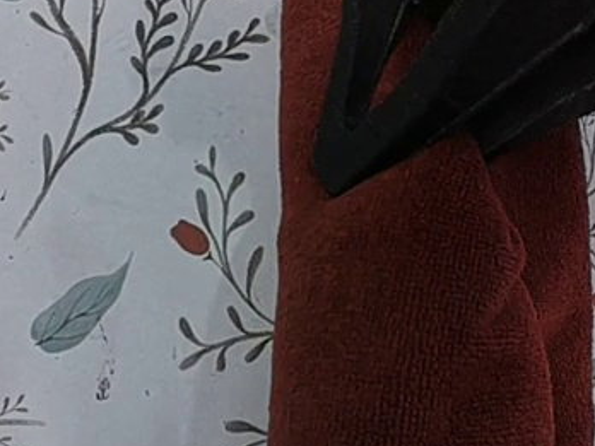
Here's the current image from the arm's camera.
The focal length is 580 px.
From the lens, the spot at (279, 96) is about 16 centimetres away.
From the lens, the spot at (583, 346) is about 17 centimetres away.
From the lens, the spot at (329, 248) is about 11 centimetres away.
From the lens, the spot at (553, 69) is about 10 centimetres away.
